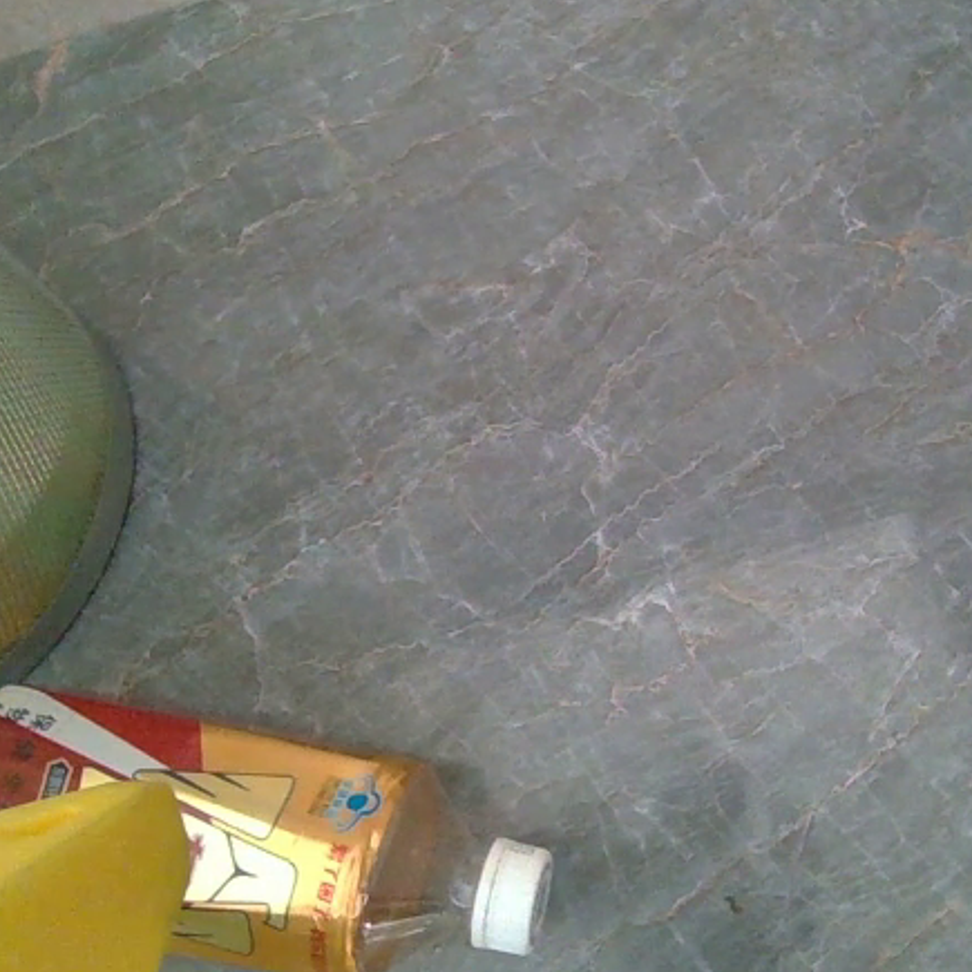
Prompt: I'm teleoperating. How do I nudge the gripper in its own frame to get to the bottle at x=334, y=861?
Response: left 7.7 cm; down 12.1 cm; forward 10.2 cm

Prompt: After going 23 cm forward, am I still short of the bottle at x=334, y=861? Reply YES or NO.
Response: NO

